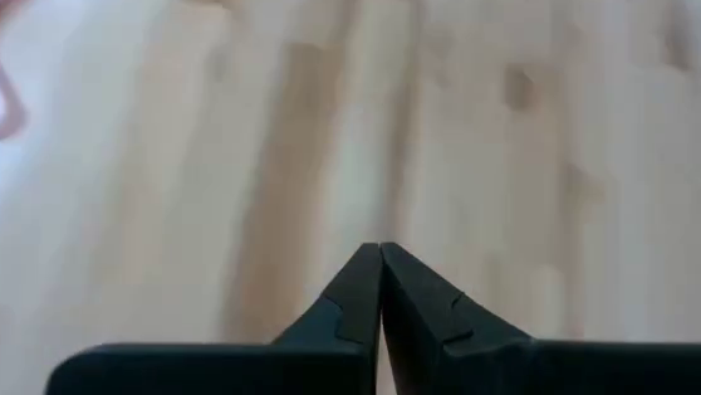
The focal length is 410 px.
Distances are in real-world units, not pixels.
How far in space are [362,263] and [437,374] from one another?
3.3 cm

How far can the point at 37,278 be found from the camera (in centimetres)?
20.6

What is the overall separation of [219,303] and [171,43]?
164 mm

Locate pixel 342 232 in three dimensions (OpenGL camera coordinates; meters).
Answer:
(-0.004, -0.019, -0.223)

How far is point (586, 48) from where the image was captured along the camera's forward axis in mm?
267

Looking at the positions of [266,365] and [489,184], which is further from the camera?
[489,184]

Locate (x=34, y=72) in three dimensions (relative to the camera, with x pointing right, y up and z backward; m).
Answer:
(-0.192, 0.076, -0.241)

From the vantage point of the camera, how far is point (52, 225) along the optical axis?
0.704 feet

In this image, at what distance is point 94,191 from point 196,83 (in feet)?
0.278

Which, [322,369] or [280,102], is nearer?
[322,369]

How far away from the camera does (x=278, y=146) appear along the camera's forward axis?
0.235m

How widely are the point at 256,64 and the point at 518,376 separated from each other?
0.245 metres

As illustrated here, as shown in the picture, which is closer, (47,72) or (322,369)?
(322,369)

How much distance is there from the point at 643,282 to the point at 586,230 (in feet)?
0.130

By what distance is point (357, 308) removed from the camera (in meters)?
0.069

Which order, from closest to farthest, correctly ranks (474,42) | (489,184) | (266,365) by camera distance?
(266,365), (489,184), (474,42)

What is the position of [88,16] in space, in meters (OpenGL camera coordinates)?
(-0.168, 0.116, -0.255)

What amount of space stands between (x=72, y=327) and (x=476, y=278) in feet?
0.683

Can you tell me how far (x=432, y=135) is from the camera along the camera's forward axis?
0.796 feet

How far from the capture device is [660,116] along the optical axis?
25.4cm

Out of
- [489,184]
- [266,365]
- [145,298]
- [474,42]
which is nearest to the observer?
[266,365]

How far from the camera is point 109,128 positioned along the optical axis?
23.3 cm

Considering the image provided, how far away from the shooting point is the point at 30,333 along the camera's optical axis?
19.8 centimetres
